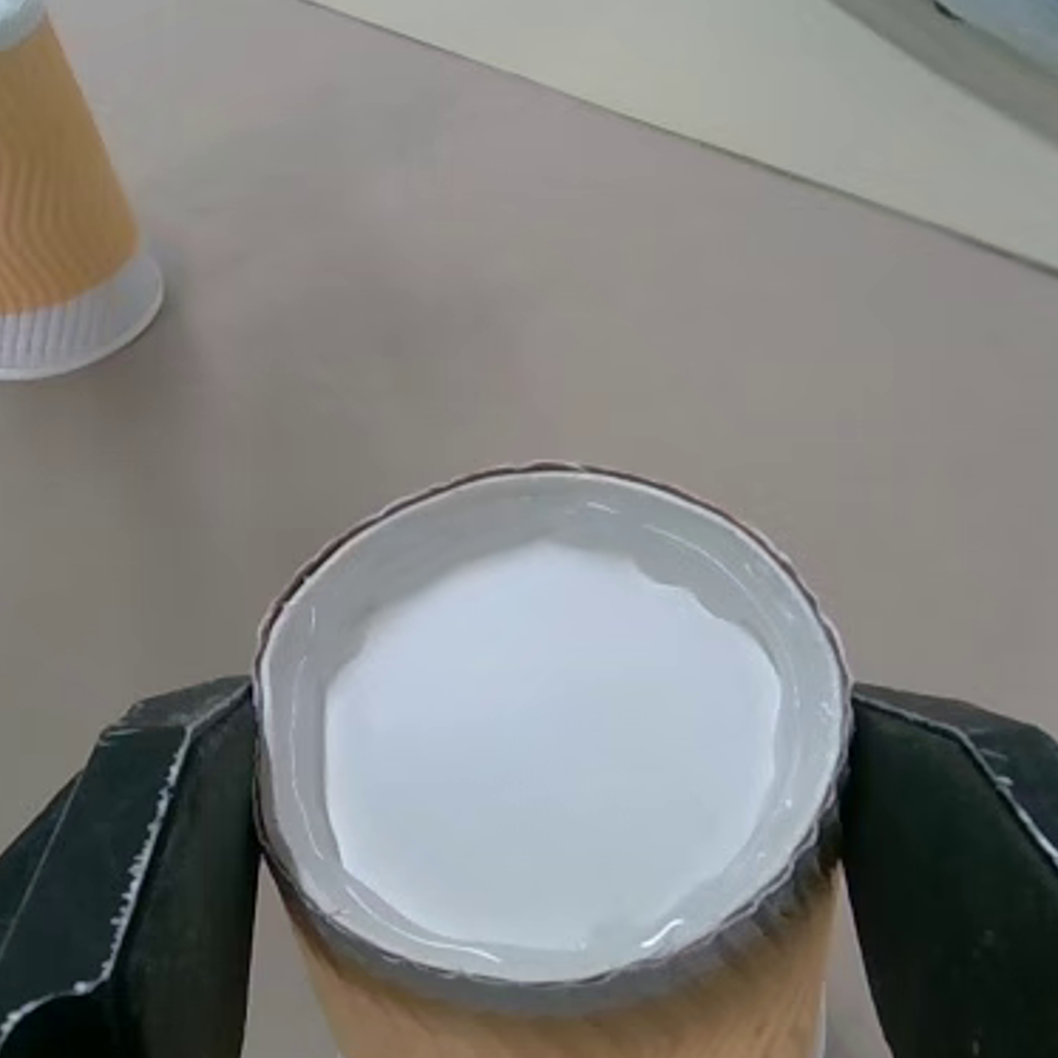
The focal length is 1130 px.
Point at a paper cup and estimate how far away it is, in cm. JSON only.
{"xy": [551, 693], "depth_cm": 10.0}
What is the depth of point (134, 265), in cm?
30.7
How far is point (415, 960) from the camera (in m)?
0.09
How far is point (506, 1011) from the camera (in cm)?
8.5
